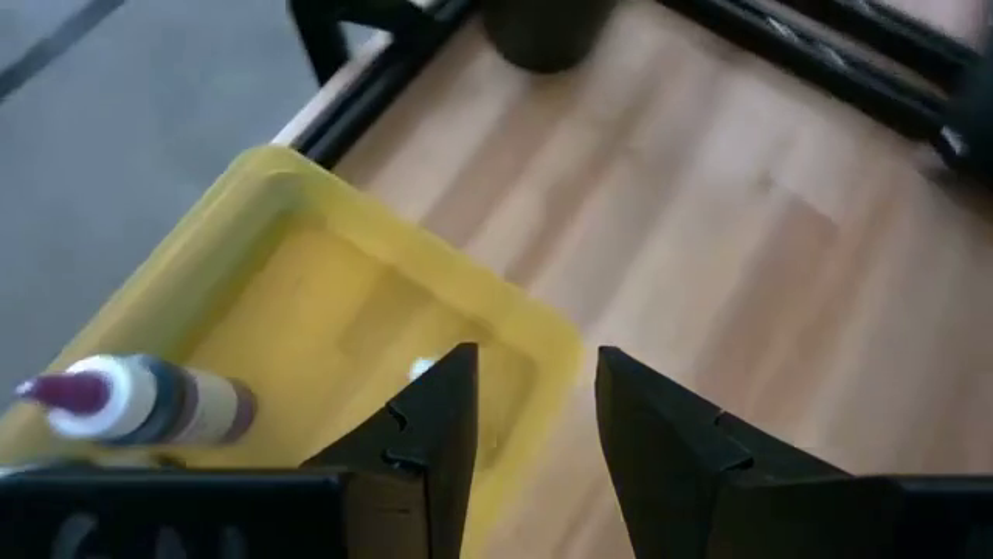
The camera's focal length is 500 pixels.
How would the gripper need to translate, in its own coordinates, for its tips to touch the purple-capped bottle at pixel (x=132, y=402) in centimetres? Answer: Estimate: 14 centimeters to the left, 4 centimeters down and 5 centimeters forward.
